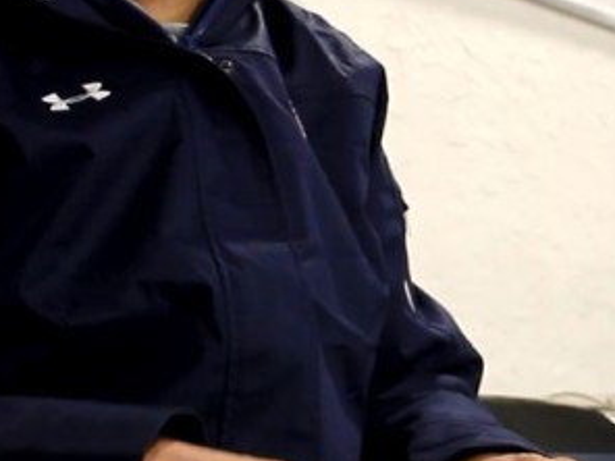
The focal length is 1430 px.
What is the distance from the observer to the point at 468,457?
3.49ft

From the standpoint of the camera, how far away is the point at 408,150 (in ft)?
8.16

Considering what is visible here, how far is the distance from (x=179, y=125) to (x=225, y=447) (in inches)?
9.0

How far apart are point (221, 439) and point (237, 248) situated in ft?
0.44

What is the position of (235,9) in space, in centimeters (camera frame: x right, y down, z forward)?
(-6, -18, 113)

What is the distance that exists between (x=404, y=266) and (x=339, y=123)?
15 cm

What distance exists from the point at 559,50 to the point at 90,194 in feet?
6.66

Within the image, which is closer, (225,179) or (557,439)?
(225,179)

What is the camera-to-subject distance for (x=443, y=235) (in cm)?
257

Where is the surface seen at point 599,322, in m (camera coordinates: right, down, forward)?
(0.62, 0.20, 3.03)

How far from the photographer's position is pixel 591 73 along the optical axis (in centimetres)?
297

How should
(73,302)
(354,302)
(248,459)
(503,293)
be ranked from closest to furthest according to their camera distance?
(248,459)
(73,302)
(354,302)
(503,293)

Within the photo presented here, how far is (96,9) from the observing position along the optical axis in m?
1.00

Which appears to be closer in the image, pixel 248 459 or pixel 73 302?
pixel 248 459

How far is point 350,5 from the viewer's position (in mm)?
2358

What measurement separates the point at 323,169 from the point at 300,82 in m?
0.08

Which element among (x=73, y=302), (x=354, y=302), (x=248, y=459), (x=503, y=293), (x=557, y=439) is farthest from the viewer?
(x=503, y=293)

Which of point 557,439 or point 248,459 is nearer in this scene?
point 248,459

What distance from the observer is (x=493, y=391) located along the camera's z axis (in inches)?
108

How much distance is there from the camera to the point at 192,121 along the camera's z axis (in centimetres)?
102

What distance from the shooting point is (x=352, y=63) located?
1.26 m

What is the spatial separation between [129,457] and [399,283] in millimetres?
585

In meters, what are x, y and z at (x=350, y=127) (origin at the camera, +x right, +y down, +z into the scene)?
(0.04, -0.09, 1.22)
